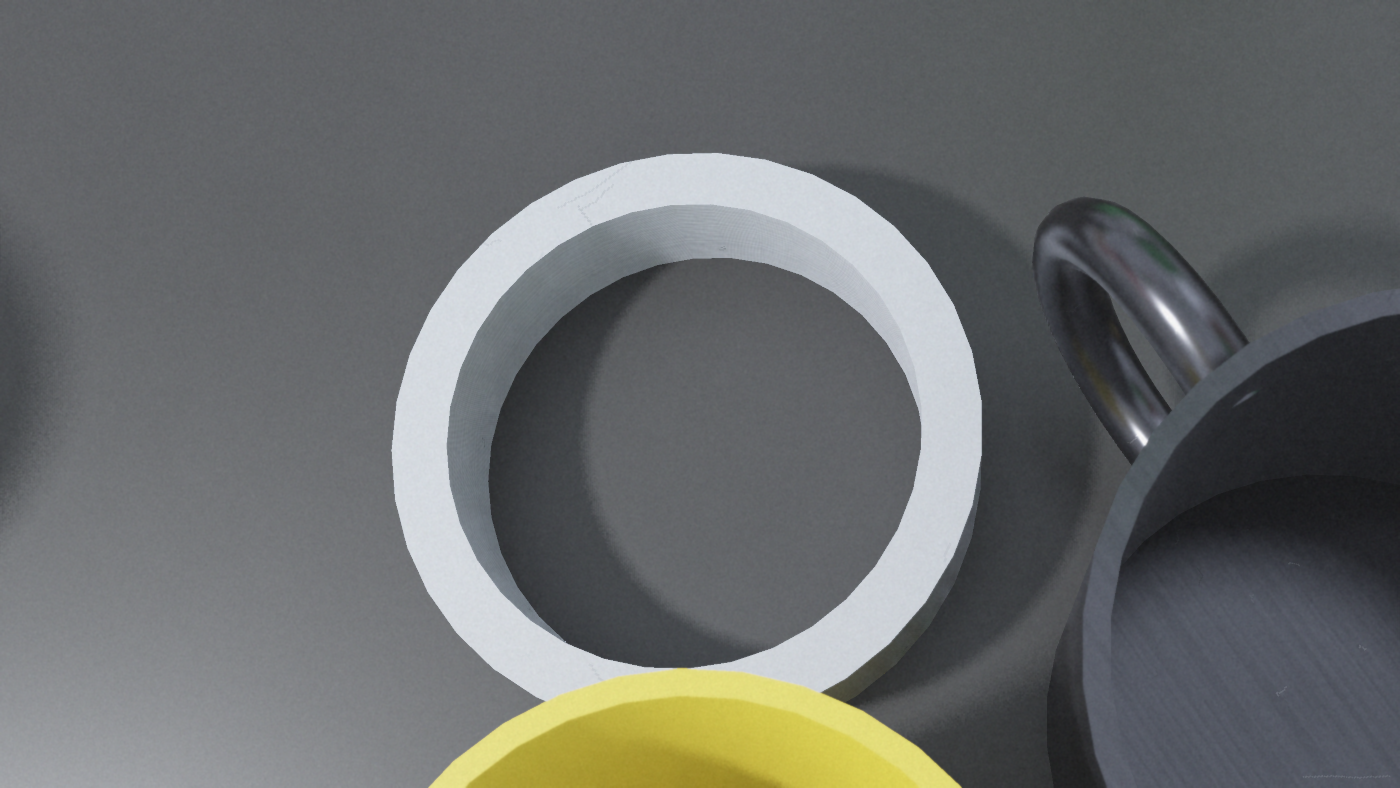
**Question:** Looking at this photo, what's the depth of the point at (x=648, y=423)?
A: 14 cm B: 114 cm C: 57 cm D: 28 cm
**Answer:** D: 28 cm

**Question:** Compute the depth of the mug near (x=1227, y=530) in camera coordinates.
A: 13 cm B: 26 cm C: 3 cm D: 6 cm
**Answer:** B: 26 cm

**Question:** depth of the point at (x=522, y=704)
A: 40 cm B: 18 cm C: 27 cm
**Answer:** C: 27 cm

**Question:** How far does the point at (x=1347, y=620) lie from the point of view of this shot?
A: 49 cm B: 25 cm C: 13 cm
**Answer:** B: 25 cm

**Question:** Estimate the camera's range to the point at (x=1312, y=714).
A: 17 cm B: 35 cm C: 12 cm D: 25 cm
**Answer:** D: 25 cm

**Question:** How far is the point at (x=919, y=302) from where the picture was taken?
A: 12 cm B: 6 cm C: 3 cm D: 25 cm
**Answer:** D: 25 cm

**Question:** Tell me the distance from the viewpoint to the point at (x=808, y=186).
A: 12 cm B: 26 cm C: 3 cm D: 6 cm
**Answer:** B: 26 cm

